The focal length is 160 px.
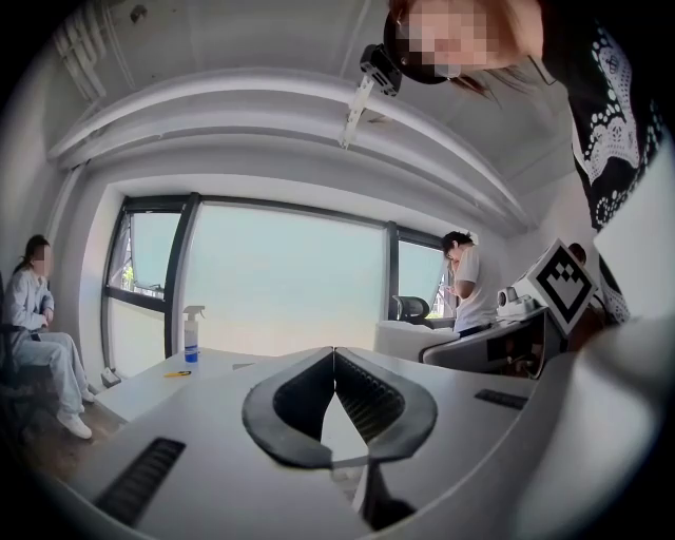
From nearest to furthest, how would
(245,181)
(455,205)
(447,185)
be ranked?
(245,181), (447,185), (455,205)

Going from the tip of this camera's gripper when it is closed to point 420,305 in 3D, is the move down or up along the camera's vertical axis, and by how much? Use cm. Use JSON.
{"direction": "down", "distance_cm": 15.9}

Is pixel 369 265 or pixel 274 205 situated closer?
pixel 274 205

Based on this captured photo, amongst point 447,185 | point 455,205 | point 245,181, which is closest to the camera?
point 245,181

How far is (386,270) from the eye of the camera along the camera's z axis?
4.027 feet

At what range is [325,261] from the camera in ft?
3.810

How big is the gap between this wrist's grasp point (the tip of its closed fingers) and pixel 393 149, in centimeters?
101.1

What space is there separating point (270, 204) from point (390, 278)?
3.453 ft

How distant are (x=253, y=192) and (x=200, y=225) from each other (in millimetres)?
500

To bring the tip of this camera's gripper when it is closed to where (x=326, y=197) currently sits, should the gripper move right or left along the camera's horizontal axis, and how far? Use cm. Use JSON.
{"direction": "left", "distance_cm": 7.1}

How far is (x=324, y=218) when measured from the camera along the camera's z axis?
1186 mm

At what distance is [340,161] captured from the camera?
90.0 centimetres

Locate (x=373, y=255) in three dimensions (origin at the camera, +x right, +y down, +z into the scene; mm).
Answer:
(307, -124, 1261)

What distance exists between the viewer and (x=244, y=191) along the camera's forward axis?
0.927m

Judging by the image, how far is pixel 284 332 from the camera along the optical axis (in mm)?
1039

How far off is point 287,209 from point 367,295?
2.907 feet

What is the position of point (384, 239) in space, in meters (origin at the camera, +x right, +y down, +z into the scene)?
(0.405, -0.261, 1.283)

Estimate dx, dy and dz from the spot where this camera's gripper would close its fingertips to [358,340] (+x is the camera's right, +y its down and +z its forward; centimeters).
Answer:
(16.2, 48.1, 104.7)

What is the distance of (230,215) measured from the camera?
1.026 metres

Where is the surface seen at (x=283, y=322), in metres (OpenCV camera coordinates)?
(-0.368, 0.358, 1.045)

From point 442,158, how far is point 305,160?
0.842 m

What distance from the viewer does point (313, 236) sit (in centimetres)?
116.0

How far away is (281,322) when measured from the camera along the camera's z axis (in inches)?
40.99

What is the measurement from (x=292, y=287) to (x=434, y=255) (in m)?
1.355

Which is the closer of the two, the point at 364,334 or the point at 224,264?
the point at 224,264

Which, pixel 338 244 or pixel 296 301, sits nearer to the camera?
pixel 296 301

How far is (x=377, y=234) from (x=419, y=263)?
50.0 cm
